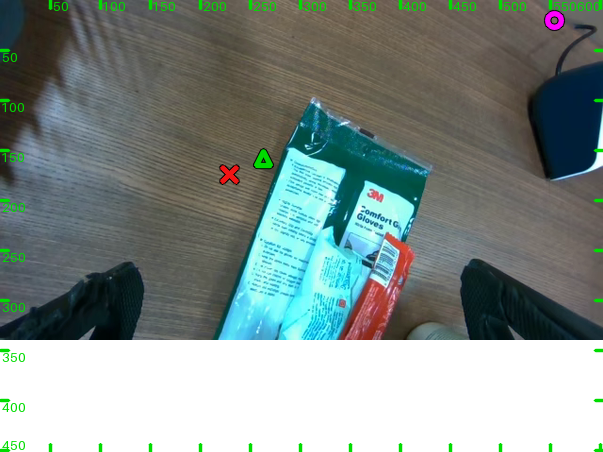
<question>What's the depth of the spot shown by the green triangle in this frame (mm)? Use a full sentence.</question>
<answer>In camera coordinates, the spot shown by the green triangle has a depth of 256 millimetres.</answer>
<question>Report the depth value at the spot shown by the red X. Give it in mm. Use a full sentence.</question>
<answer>The spot shown by the red X lies at roughly 245 millimetres from the camera.</answer>
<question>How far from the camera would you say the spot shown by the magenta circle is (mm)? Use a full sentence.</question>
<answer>The depth of the spot shown by the magenta circle is 412 millimetres.</answer>
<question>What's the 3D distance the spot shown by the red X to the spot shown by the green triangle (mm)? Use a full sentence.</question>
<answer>A string stretched from the spot shown by the red X to the spot shown by the green triangle would measure 32 millimetres.</answer>
